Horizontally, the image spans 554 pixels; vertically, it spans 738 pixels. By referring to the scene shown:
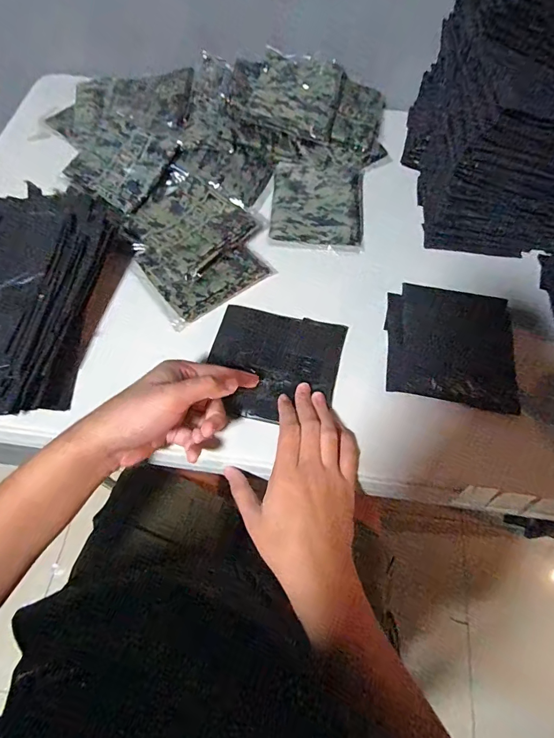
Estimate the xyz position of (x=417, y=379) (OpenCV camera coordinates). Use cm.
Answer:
(14.9, 1.1, 43.9)

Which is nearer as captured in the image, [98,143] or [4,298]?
[4,298]

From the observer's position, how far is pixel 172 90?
0.591 m

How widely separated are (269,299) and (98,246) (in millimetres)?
204

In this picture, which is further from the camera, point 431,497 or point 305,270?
point 305,270

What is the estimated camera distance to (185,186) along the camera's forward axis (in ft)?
1.821

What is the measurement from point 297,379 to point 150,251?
0.243 meters

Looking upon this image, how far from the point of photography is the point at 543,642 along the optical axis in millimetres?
1306

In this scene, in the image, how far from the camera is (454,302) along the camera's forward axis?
19.09 inches

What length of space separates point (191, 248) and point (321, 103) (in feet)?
0.951

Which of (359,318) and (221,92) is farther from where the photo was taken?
(221,92)

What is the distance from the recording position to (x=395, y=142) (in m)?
0.630

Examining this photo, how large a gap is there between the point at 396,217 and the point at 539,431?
0.328 m

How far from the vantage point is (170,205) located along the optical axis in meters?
0.547

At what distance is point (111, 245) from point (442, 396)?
41.4cm

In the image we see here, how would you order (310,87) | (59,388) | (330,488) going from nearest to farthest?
(330,488) < (59,388) < (310,87)

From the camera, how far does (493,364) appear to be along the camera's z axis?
0.449 m

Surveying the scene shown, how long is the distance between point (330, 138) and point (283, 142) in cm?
6.9

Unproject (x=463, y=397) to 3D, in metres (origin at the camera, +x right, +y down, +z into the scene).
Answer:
(0.196, 0.030, 0.437)

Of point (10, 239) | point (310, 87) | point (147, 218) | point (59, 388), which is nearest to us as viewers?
point (59, 388)

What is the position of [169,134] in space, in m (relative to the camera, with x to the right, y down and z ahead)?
(-0.146, -0.318, 0.563)

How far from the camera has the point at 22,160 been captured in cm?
57.5

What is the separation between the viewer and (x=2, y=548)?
0.326 m
